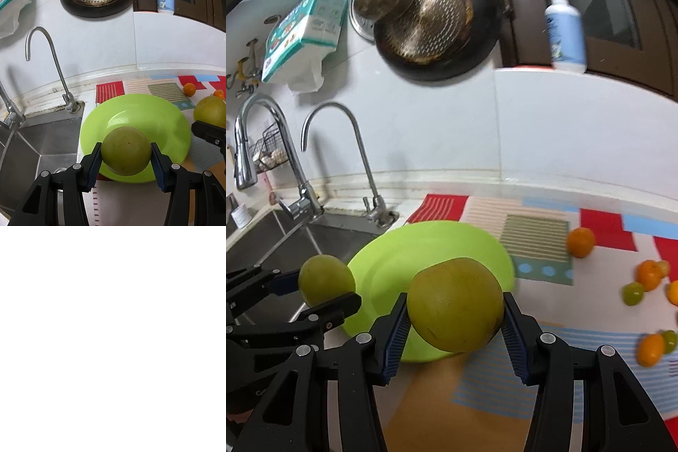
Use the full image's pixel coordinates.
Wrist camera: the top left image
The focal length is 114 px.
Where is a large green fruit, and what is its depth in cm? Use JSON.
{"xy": [126, 150], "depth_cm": 8.5}
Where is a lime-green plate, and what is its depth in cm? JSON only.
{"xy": [146, 116], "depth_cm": 25.7}
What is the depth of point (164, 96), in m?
0.316
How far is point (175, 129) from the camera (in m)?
0.214
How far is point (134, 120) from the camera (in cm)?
25.2
